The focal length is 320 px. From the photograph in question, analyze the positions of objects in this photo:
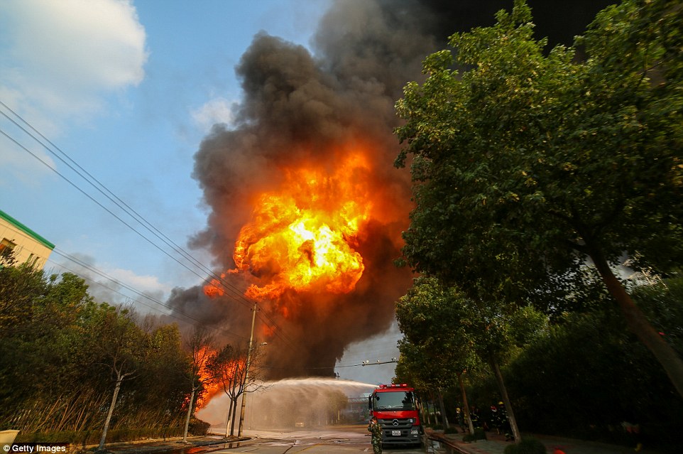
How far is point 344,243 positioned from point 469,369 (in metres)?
32.6

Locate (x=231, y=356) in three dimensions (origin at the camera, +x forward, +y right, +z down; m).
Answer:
(32.44, -10.99, 12.95)

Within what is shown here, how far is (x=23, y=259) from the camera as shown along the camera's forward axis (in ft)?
112

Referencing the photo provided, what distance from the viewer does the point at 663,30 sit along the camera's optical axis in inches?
255

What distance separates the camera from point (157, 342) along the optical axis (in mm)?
27859

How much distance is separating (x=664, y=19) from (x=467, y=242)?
6.00 meters

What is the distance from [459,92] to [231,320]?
173 ft

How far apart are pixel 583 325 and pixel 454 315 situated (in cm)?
598

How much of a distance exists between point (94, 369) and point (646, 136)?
26.2 metres

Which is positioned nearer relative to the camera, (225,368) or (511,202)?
(511,202)

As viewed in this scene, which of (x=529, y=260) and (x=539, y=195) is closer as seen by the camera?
(x=539, y=195)

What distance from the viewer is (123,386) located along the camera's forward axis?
69.9ft

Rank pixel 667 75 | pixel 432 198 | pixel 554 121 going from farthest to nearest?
pixel 432 198 > pixel 554 121 > pixel 667 75

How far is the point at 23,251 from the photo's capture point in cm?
3525

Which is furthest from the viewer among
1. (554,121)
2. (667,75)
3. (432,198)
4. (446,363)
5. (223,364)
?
(223,364)

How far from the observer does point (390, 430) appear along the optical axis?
18.3 meters

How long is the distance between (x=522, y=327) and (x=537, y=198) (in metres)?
15.2

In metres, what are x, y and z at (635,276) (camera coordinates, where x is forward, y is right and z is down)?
(15.41, 14.01, 2.33)

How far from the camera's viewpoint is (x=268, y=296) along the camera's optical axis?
55.2 metres

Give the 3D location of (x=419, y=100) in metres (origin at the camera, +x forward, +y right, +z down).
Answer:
(11.16, 2.68, -4.36)

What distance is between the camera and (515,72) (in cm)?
907

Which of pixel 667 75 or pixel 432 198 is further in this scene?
pixel 432 198

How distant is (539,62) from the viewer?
9.20 metres
